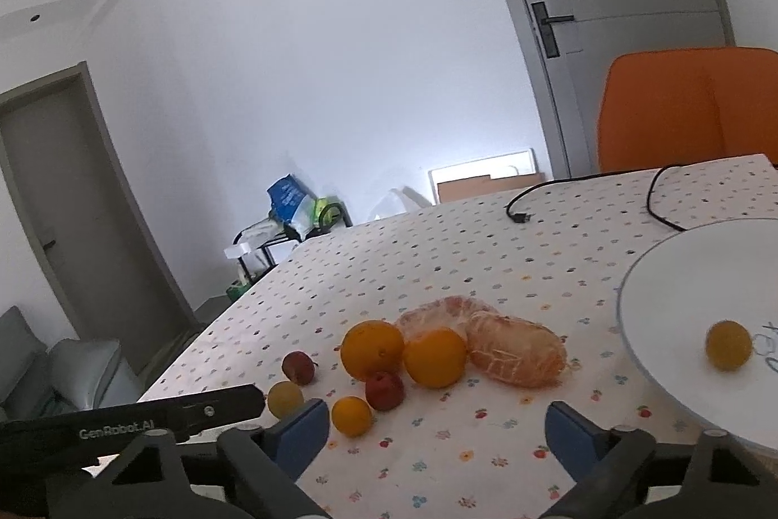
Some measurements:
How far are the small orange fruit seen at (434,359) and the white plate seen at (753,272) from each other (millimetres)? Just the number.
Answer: 220
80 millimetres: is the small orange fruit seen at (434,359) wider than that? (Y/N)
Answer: N.
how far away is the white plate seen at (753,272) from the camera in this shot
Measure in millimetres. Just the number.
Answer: 220
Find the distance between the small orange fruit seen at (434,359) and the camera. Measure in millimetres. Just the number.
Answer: 245
